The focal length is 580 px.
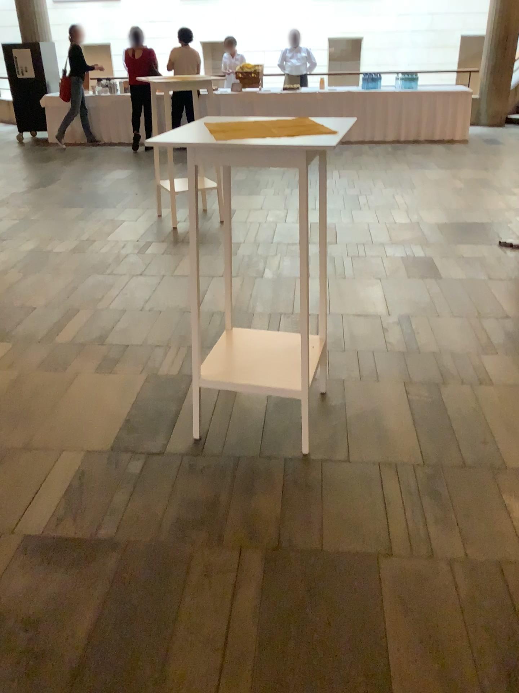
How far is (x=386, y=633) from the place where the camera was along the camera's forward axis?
1.60m

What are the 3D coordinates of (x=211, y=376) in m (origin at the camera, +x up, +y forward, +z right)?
(-0.13, 2.31, -0.20)

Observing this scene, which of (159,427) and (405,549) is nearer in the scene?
(405,549)

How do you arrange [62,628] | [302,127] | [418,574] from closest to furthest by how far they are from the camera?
[62,628] < [418,574] < [302,127]

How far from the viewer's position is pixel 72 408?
2.61 m

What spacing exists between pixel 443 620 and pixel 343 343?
5.51 feet

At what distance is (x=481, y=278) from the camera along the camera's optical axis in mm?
3898

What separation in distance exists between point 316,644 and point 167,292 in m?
2.59

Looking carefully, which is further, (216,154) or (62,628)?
(216,154)

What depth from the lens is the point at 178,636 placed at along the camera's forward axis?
160 centimetres

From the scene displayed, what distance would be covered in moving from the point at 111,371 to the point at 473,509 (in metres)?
1.80

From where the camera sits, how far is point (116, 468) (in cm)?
225

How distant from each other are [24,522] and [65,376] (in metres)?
1.00

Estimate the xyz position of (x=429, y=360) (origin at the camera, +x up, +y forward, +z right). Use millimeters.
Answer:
(-79, 2938, 865)

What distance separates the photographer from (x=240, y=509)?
6.70 feet

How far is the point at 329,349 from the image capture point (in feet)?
9.99

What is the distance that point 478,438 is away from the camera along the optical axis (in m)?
2.38

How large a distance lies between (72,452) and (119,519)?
0.47 metres

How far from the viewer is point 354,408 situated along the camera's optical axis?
2.57m

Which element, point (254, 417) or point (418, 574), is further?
point (254, 417)

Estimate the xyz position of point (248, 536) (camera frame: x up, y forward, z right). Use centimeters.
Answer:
(-64, 192, -4)

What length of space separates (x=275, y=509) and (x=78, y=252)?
3.18 meters

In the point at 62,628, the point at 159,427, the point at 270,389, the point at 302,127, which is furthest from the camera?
the point at 159,427
